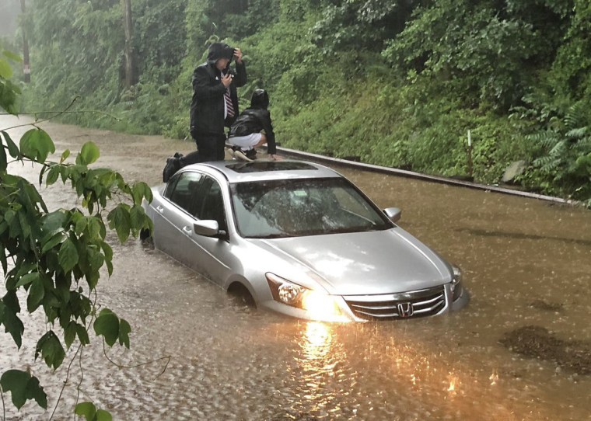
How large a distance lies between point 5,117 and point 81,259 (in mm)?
40072

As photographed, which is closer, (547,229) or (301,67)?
(547,229)

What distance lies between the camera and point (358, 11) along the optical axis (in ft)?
71.5

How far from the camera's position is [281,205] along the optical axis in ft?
26.1

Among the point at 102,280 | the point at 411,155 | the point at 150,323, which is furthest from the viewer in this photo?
the point at 411,155

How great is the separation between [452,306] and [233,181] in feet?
8.12

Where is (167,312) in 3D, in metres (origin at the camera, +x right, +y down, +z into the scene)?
(-1.13, 0.90, 7.57)

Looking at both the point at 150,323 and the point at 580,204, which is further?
the point at 580,204

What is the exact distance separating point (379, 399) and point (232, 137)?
279 inches

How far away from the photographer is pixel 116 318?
3.07 meters

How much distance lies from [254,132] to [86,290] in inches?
169

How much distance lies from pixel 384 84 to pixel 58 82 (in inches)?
1177

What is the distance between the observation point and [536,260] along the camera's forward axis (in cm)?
947

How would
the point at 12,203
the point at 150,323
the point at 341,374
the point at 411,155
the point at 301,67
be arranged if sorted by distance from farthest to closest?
1. the point at 301,67
2. the point at 411,155
3. the point at 150,323
4. the point at 341,374
5. the point at 12,203

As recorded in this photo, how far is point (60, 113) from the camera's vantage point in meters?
3.97

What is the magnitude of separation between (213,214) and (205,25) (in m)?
26.7

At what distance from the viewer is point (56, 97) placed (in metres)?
44.8

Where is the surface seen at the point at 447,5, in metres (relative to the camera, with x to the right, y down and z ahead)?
(3.21, -4.34, 18.17)

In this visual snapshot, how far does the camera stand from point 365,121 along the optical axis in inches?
806

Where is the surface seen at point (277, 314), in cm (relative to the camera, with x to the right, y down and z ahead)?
(-15, 83, 683)

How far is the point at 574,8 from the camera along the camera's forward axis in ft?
50.8

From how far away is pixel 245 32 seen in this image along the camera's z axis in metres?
32.7

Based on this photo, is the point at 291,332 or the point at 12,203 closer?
the point at 12,203
